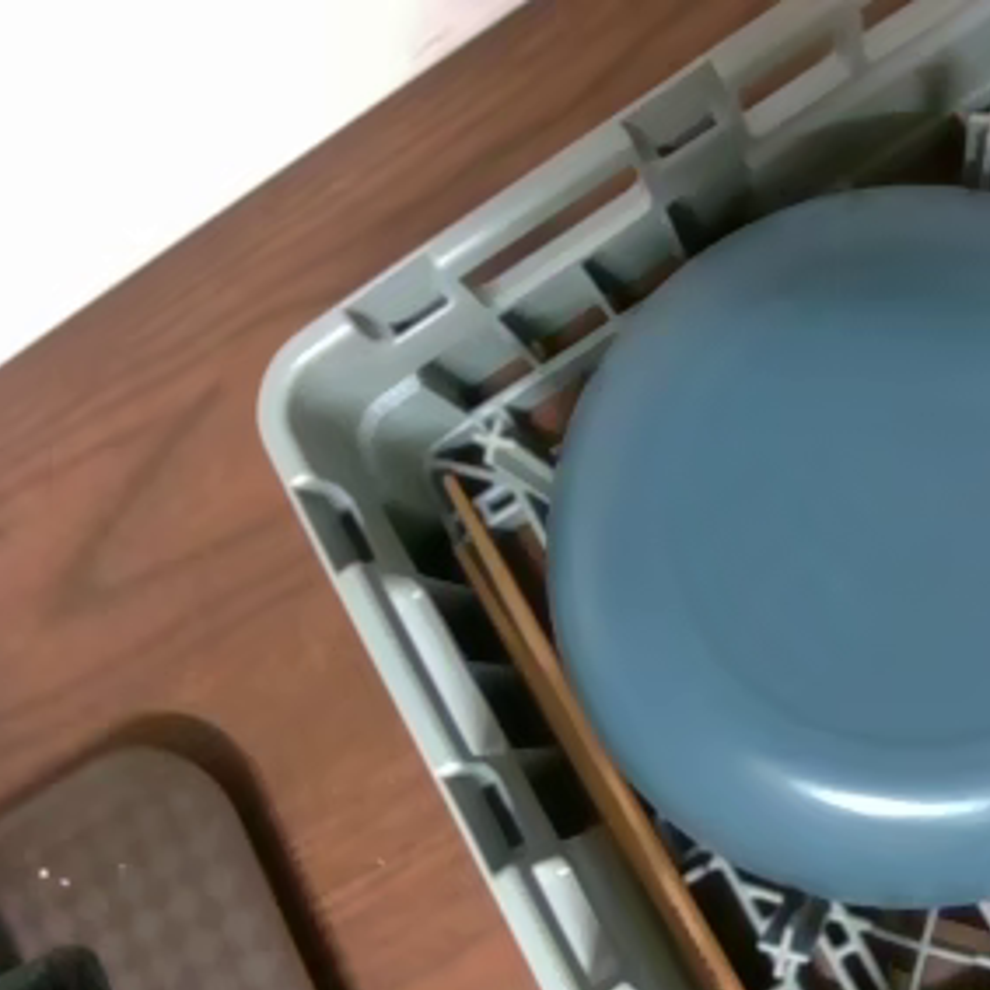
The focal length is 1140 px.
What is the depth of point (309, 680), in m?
0.428
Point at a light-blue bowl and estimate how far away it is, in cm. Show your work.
Location: (921, 512)
Endpoints: (916, 190), (916, 904)
Apparent size = 904 - 190 = 714 px
Actual size ≈ 18.1 cm
Distance = focal length · actual size / apparent size = 1140 · 18.1 / 714 = 28.9 cm
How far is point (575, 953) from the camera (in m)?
0.302
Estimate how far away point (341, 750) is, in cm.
42.2
